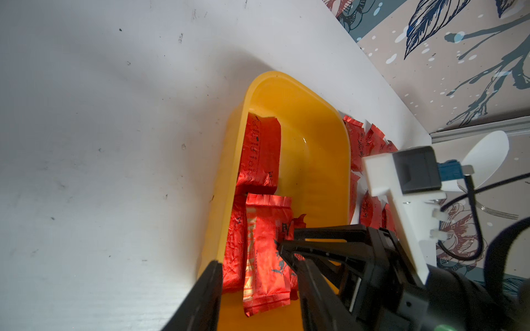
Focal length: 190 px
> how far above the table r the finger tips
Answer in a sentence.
To bring its tips level with the table, the hand must descend 114 millimeters.
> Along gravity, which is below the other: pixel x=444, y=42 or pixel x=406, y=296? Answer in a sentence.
Of pixel x=444, y=42 and pixel x=406, y=296, pixel x=444, y=42 is lower.
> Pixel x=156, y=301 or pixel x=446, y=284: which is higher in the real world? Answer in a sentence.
Of pixel x=156, y=301 and pixel x=446, y=284, pixel x=446, y=284 is higher.
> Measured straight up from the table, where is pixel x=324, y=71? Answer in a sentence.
Pixel x=324, y=71 is 0 millimeters above the table.
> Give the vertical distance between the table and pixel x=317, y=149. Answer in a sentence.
Measured up from the table, pixel x=317, y=149 is at 19 millimeters.
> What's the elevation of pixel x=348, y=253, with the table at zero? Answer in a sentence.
Relative to the table, the height of pixel x=348, y=253 is 112 millimeters.
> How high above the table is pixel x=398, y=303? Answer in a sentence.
Measured up from the table, pixel x=398, y=303 is at 143 millimeters.
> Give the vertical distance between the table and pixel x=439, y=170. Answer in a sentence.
Relative to the table, the height of pixel x=439, y=170 is 161 millimeters.
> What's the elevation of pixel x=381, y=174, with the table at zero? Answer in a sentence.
Pixel x=381, y=174 is 133 millimeters above the table.
